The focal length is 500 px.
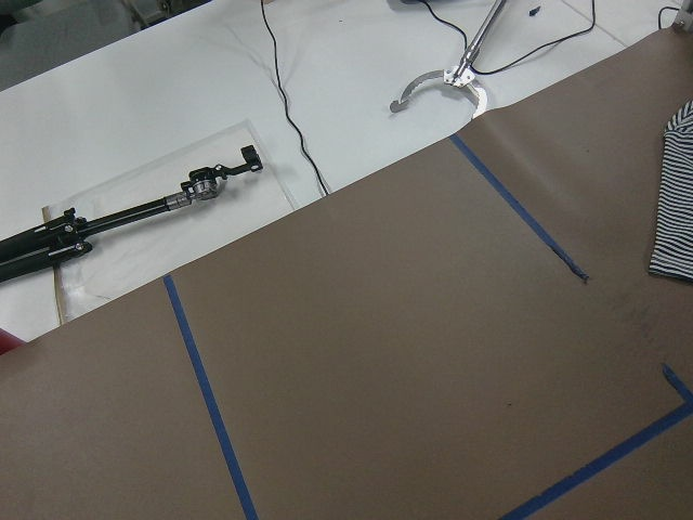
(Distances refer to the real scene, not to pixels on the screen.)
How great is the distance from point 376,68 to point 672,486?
0.747 metres

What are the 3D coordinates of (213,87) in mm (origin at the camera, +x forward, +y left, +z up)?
(928, 245, 324)

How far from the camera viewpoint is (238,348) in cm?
54.8

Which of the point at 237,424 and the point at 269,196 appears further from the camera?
the point at 269,196

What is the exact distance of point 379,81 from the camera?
0.876 meters

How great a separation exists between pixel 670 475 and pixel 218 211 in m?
0.646

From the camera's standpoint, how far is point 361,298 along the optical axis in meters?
0.558

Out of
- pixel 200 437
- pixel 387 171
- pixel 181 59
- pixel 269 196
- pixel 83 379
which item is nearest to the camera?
pixel 200 437

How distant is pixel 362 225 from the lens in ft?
1.987

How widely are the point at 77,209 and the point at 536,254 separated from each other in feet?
2.312

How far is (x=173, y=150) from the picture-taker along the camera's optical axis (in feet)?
2.819

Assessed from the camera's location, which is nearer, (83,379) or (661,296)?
(661,296)

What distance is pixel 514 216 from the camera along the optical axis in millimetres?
583

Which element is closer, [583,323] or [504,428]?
[504,428]

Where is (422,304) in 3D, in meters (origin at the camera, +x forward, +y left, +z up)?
(0.544, -0.082, -0.045)

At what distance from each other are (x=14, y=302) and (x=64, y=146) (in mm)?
310

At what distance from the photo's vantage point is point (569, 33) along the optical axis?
880 millimetres

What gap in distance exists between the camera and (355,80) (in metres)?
0.886

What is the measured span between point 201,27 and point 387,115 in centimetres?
47.1

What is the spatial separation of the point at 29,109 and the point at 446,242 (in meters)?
0.867

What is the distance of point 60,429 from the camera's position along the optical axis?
1.735 ft

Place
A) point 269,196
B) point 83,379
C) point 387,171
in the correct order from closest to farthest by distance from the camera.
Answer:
point 83,379 → point 387,171 → point 269,196

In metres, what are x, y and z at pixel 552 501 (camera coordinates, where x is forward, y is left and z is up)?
(0.433, -0.177, -0.205)
